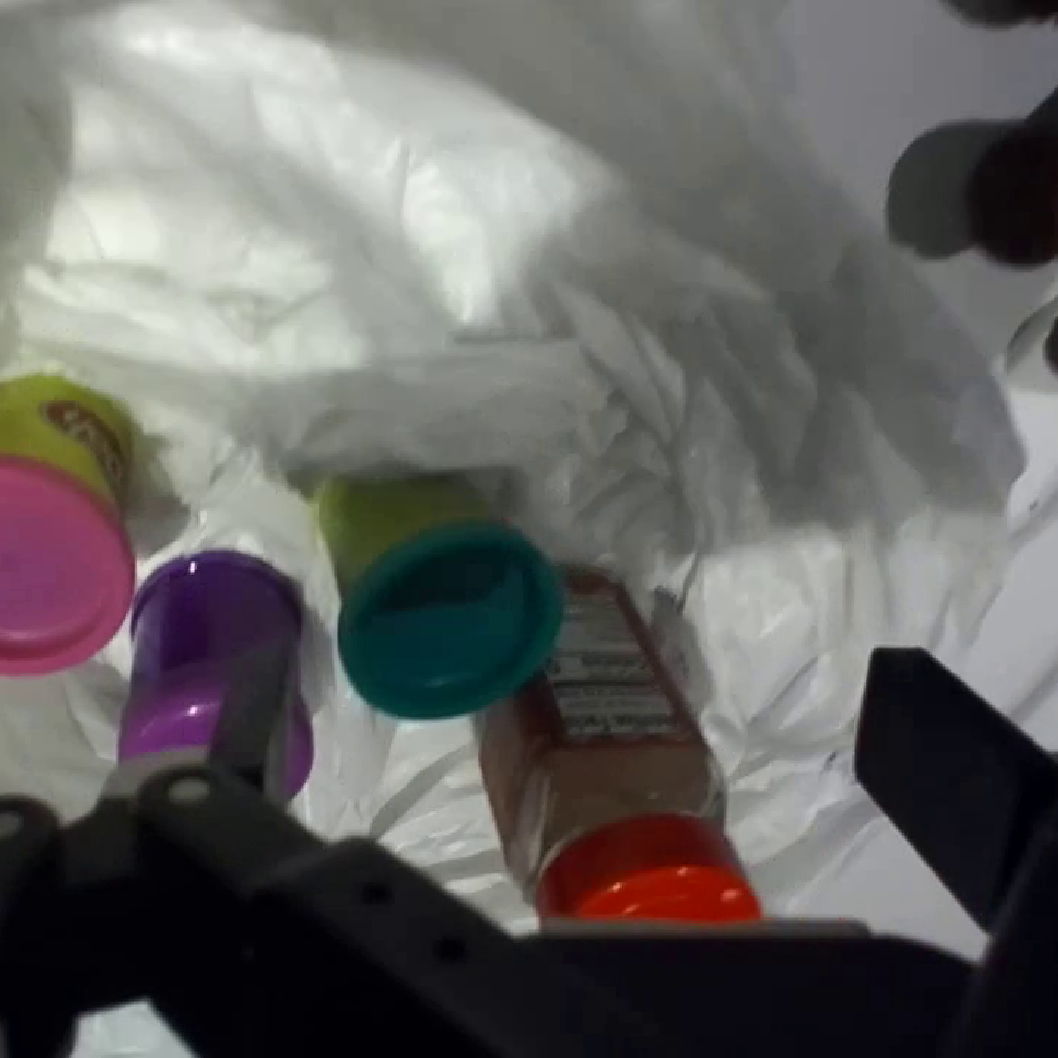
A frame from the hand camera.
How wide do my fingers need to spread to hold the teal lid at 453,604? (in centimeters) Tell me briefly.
In reality, the teal lid at 453,604 is 5.0 cm wide.
